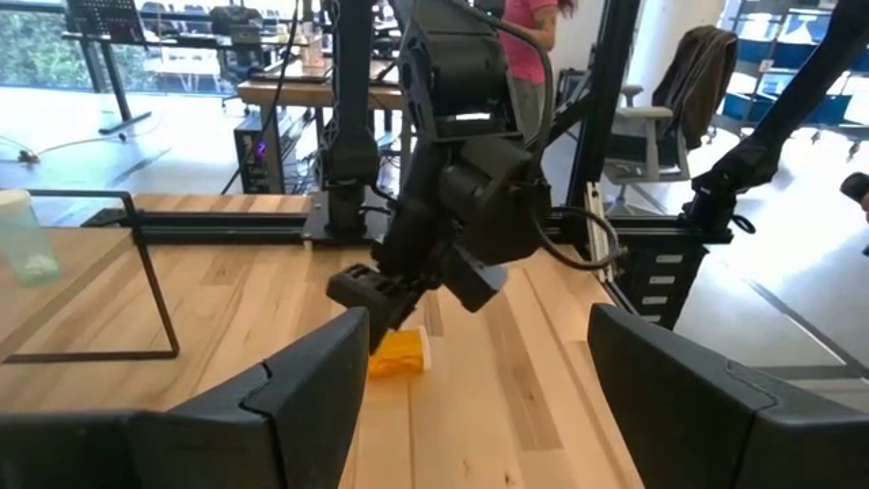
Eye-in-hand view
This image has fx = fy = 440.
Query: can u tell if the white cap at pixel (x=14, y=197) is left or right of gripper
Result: Left.
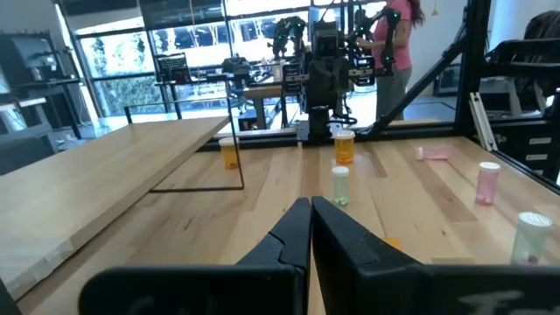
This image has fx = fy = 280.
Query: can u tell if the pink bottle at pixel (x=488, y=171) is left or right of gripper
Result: Right.
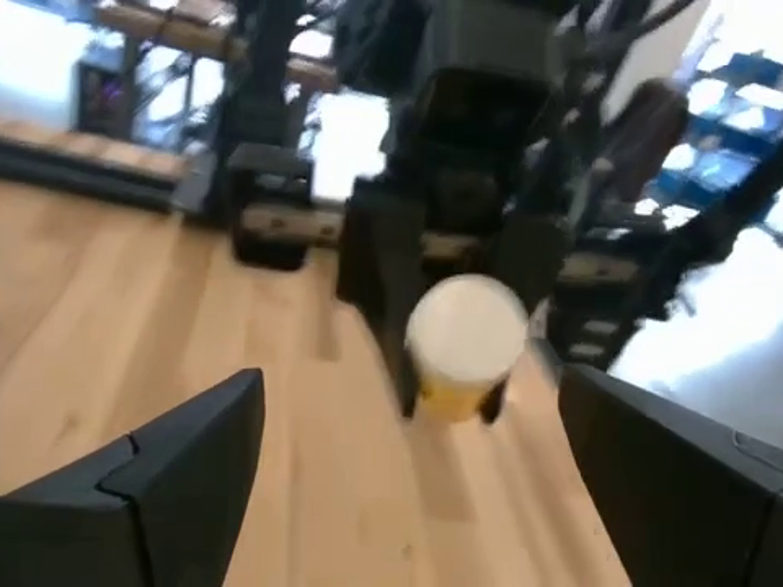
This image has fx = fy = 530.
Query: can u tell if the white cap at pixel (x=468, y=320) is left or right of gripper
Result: Right.
